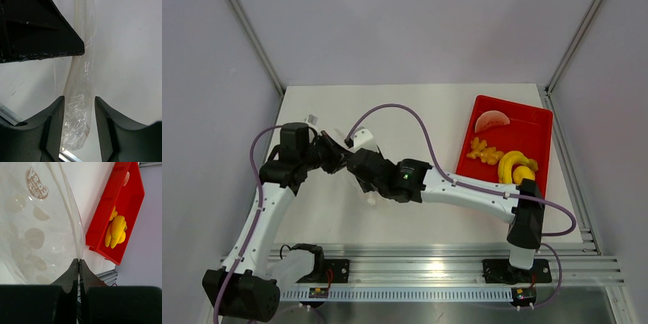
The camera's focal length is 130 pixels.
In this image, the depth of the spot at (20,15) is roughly 0.088 metres.
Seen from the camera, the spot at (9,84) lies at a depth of 0.358 metres.
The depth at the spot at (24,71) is 0.362 metres.
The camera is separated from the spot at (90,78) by 0.359 metres.
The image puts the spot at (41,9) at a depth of 0.102 metres.
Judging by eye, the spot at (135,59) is 0.371 metres from the camera.
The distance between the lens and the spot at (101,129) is 0.105 metres.
